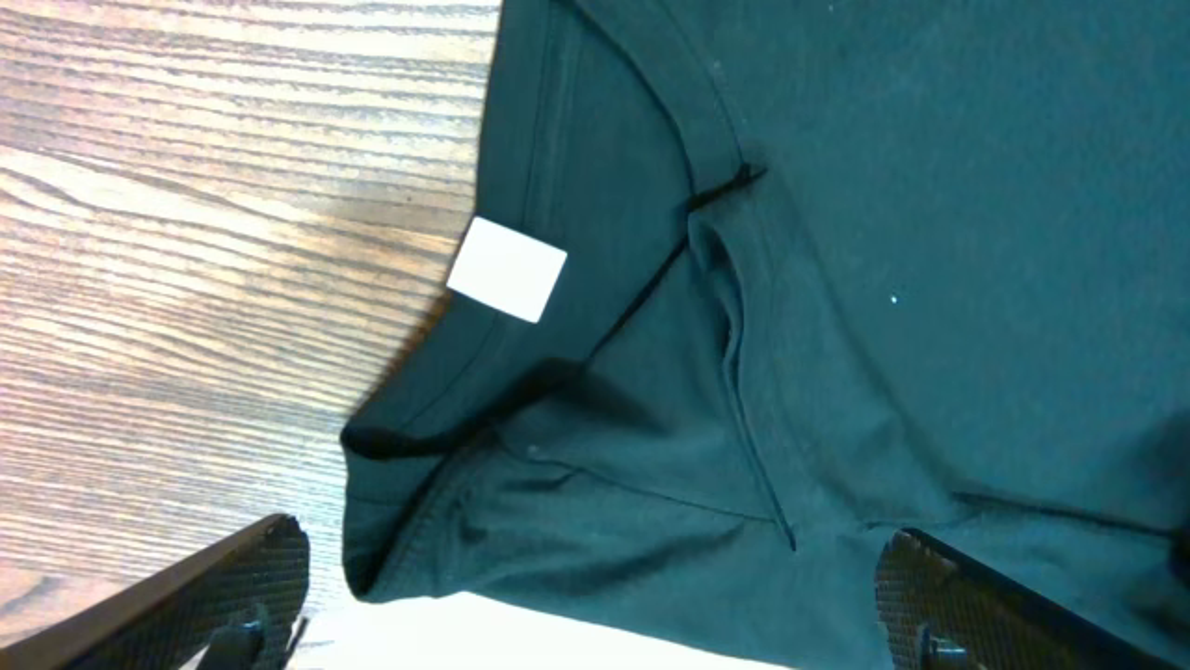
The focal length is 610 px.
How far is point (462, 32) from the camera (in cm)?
19.6
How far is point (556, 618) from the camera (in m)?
0.265
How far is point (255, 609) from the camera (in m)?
0.082
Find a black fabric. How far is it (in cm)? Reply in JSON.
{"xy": [852, 350], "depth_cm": 23.9}
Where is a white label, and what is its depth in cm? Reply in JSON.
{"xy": [506, 268], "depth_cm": 21.7}
